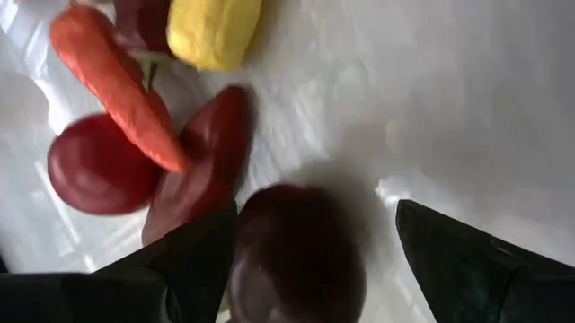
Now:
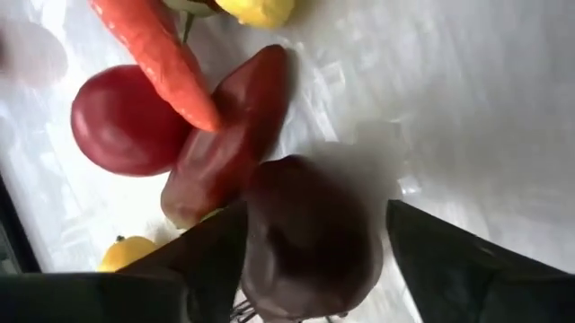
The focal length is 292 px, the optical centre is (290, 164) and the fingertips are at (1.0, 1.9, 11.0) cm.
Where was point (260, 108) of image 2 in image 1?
[224, 144]
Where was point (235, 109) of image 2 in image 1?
[202, 148]
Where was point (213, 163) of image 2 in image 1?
[185, 200]
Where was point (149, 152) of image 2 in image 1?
[125, 192]
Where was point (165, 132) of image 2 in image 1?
[139, 172]
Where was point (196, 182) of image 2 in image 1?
[172, 220]
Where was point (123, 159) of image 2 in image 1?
[101, 201]
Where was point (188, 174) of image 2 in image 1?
[163, 211]
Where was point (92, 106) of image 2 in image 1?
[67, 154]
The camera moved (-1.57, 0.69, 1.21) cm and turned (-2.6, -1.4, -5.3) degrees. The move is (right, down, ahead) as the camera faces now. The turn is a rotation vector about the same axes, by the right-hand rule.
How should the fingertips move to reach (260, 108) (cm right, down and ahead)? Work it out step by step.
Same point in image 1: (224, 144)
Lens distortion: small
With the camera's turn undone = (224, 144) rotated by (2.6, 1.4, 5.3) degrees = (234, 125)
Shift in x = 234 - 260 = -26 px
Pixels from centre = 234 - 290 = -56 px
Depth = (focal length × move right - pixels from centre × move ahead) / shift = (292 × (-1.57) - (-56) × 1.21) / (-26) = (-458.44 - (-67.76)) / (-26) = -390.68 / (-26) = 15.0 cm
Right of the camera = (x - centre x) × depth / focal length = (260 - 290) × 15.0 / 292 = -1.5 cm
Down from the camera = (y - centre y) × depth / focal length = (108 - 164) × 15.0 / 292 = -2.9 cm
From the fingertips = (right, down, depth) - fingertips = (-1.5, -2.9, 15.0) - (1.0, 1.9, 11.0) = (-2.5, -4.8, 4.0) cm
Is that point where the fingertips would close? no
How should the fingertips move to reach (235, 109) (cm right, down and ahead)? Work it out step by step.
Same point in image 1: (202, 148)
Lens distortion: small
With the camera's turn undone = (202, 148) rotated by (2.6, 1.4, 5.3) degrees = (212, 127)
Shift in x = 212 - 235 = -23 px
Pixels from centre = 212 - 290 = -78 px
Depth = (focal length × move right - pixels from centre × move ahead) / shift = (292 × (-1.57) - (-78) × 1.21) / (-23) = (-458.44 - (-94.38)) / (-23) = -364.06 / (-23) = 15.8 cm
Right of the camera = (x - centre x) × depth / focal length = (235 - 290) × 15.8 / 292 = -3.0 cm
Down from the camera = (y - centre y) × depth / focal length = (109 - 164) × 15.8 / 292 = -3.0 cm
From the fingertips = (right, down, depth) - fingertips = (-3.0, -3.0, 15.8) - (1.0, 1.9, 11.0) = (-4.0, -4.9, 4.8) cm
Is that point where the fingertips would close? no
